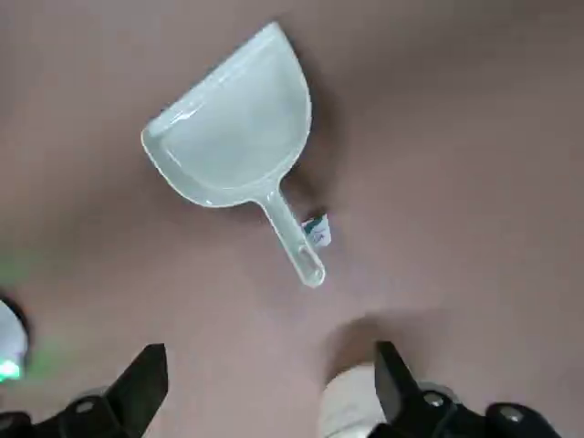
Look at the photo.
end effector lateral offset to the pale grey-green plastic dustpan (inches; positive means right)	-3.3
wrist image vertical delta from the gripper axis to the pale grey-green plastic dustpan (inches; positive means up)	+4.7
